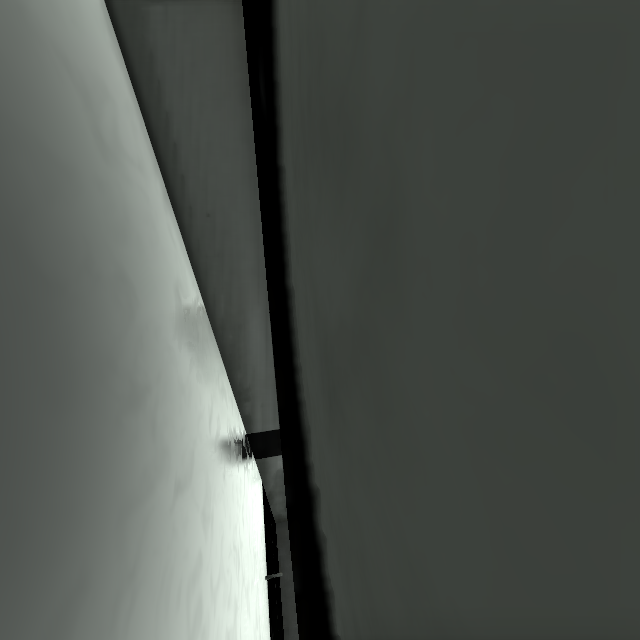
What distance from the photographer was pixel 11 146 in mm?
63

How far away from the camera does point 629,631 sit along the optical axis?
0.10 meters

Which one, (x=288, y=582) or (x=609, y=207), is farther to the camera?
(x=288, y=582)

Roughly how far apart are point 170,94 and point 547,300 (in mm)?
189

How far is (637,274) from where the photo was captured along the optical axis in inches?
3.47

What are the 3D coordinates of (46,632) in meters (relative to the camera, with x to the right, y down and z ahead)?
(-0.056, 0.064, 0.060)

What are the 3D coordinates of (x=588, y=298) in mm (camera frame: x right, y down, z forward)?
(93, -7, 102)

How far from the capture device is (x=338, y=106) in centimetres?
36.4

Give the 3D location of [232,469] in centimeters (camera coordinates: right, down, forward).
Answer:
(-9.0, 15.4, 30.3)

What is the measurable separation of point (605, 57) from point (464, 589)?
277mm

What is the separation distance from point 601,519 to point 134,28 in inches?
10.20

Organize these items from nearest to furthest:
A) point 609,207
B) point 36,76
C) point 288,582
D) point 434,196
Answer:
point 36,76, point 609,207, point 434,196, point 288,582

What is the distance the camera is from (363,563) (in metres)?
0.46

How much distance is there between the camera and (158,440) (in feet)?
0.41

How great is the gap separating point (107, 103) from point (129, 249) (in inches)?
2.06

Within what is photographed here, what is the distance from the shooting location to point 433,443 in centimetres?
21.5

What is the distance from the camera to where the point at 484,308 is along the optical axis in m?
0.15

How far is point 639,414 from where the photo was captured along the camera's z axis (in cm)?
9.1

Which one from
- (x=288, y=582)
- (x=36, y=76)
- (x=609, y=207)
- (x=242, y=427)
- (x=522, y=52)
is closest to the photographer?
(x=36, y=76)

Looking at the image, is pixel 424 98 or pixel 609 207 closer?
pixel 609 207

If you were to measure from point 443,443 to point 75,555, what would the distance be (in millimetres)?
196

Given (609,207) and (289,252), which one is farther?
(289,252)

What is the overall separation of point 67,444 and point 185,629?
0.422ft
